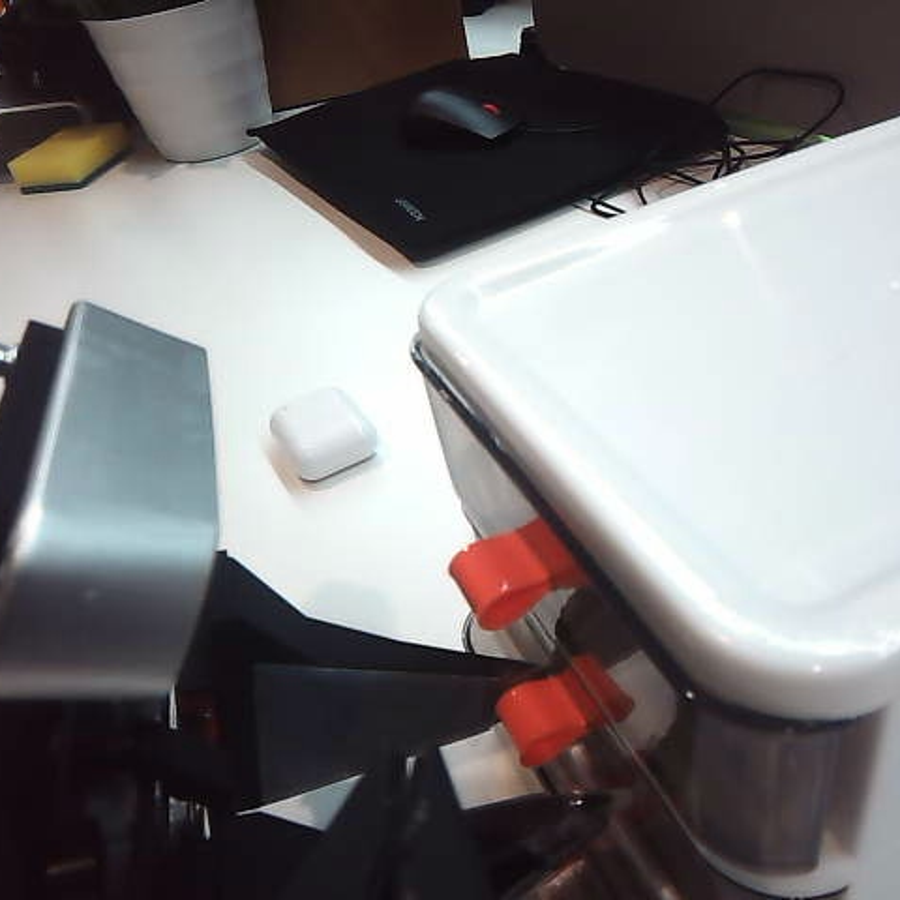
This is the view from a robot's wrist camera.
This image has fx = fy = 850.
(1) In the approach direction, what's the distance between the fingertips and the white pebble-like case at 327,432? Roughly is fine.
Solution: Roughly 0.29 m
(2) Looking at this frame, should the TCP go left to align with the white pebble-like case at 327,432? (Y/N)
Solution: Y
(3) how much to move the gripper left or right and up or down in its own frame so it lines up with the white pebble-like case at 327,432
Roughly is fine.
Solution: Left: 0.08 m, down: 0.13 m
